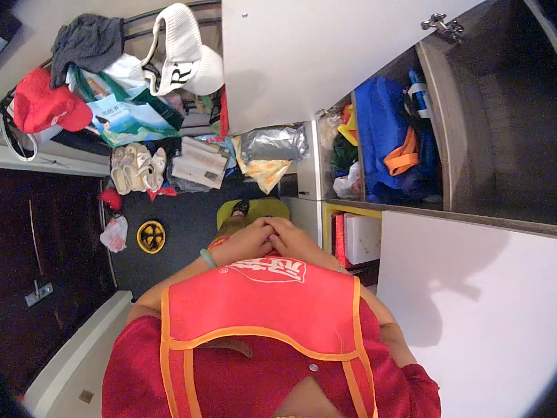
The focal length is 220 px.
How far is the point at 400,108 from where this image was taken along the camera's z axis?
44.6cm

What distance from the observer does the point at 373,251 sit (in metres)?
0.702

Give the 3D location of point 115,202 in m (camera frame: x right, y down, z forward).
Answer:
(-1.327, -0.034, 1.368)

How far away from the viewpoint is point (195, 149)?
3.365 ft

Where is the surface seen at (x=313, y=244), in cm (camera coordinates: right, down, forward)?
(6.9, 7.1, 41.5)

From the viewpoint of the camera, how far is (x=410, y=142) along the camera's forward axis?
43.5cm

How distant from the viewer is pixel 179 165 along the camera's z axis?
1.019m

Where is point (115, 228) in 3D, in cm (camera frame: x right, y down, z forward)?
(-137.4, 18.2, 141.7)

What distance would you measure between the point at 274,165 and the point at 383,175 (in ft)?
2.218

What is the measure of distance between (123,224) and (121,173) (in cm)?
78.0

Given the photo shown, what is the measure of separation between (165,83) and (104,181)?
5.555 ft

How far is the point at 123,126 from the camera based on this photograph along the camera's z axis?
42.2 cm

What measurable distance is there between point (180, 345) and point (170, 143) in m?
1.088

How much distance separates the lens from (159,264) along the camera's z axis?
162.0cm

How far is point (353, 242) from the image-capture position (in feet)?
2.288

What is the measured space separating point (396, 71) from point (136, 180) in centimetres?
121.8

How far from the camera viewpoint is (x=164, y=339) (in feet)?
0.448
